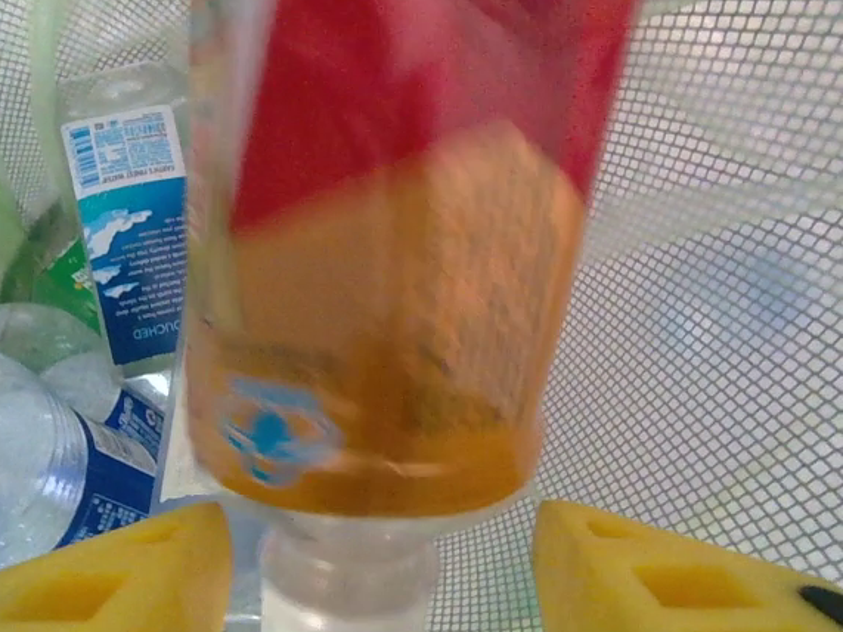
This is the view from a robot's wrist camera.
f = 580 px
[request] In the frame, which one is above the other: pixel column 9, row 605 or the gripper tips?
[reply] The gripper tips.
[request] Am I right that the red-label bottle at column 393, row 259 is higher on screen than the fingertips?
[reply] Yes.
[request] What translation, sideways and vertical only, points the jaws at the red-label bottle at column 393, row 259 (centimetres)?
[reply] Right by 0.1 centimeters, then up by 4.8 centimeters.
